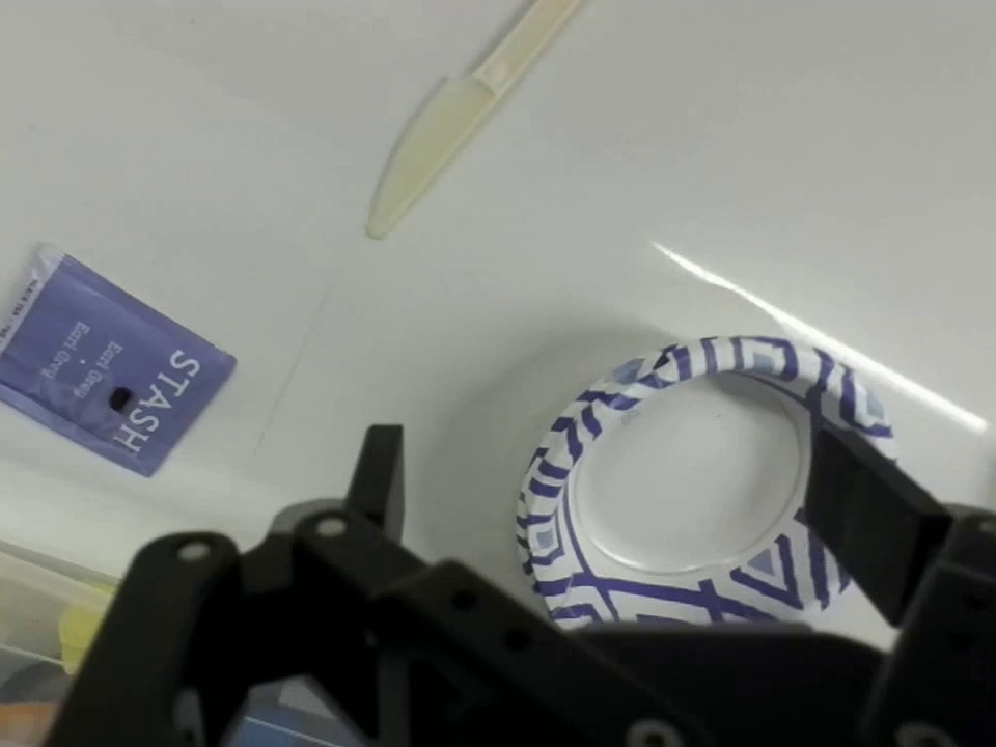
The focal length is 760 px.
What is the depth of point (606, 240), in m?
0.293
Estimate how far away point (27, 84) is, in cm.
25.5
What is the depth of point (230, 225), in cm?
27.9
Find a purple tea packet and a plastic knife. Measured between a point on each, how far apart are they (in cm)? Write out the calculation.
Purple tea packet: at (109, 367), depth ≈ 29.4 cm
Plastic knife: at (439, 134), depth ≈ 27.3 cm
Gap in the image plane ≈ 15.3 cm
Depth gap = 29.4 − 27.3 = 2.1 cm
Distance = √(gap in the image plane² + depth gap²) = √(15.3² + 2.1²) = 15.4 cm
